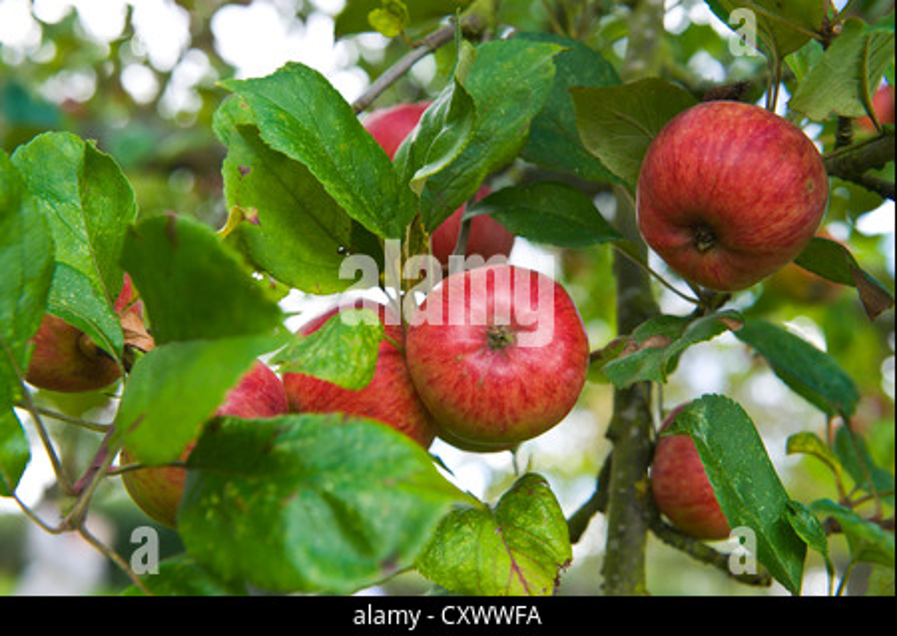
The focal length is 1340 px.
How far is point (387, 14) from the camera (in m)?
0.638
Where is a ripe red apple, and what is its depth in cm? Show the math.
Position in the image: (730, 194)
Edges: (642, 236), (816, 150)
Size in the image = sqrt((816 - 642)^2 + (236 - 150)^2) = 194 px
Physical size: about 7.6 cm
Depth = focal length * physical size / size in the image = 1340 * 7.6 / 194 = 52.5 cm
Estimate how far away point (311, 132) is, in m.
0.522
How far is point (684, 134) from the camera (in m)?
0.532
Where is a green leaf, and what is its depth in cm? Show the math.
Position in the image: (309, 501)
Edges: (182, 503), (463, 499)
Size in the image = sqrt((463 - 182)^2 + (503 - 499)^2) = 281 px
Physical size: about 8.5 cm
Depth = focal length * physical size / size in the image = 1340 * 8.5 / 281 = 40.5 cm
